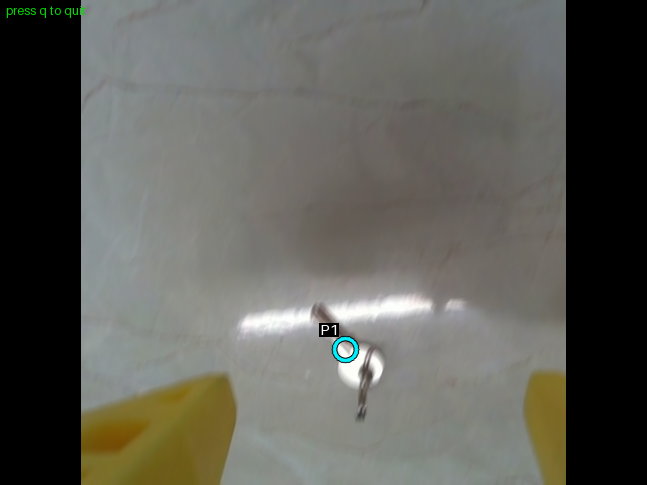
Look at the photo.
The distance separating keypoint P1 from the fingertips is 34 mm.
